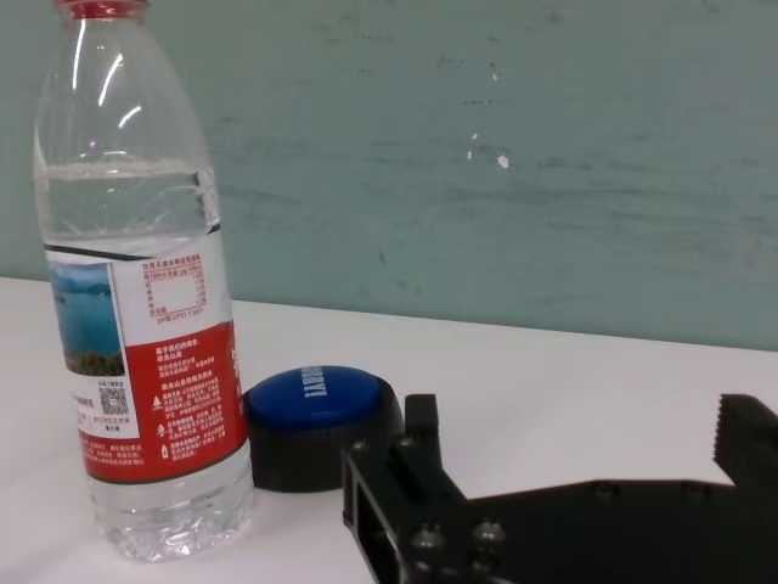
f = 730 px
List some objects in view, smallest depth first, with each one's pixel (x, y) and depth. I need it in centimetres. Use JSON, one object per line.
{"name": "clear plastic water bottle", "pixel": [127, 196], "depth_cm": 25.6}
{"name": "blue push button", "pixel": [316, 397], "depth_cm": 34.6}

